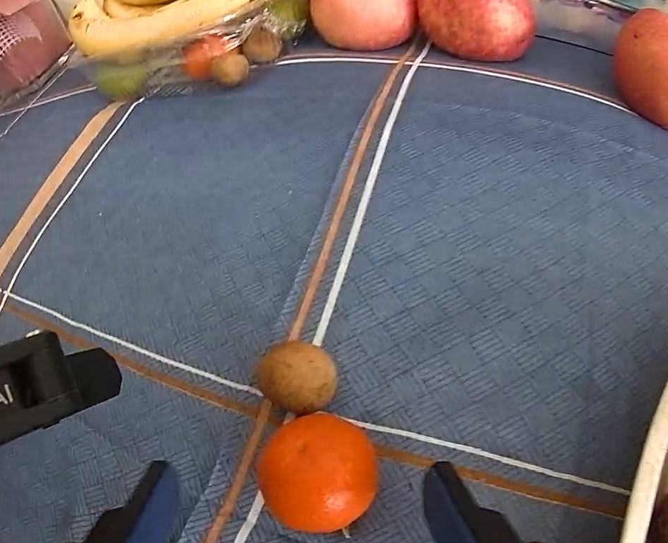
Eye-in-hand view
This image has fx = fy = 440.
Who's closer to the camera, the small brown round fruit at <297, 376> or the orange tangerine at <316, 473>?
the orange tangerine
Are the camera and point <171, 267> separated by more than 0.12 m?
yes
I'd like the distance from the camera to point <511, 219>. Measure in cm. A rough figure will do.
about 18 cm
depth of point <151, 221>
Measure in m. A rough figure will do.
about 0.21 m
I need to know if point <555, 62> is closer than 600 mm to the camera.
yes
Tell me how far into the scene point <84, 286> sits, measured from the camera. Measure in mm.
about 199 mm
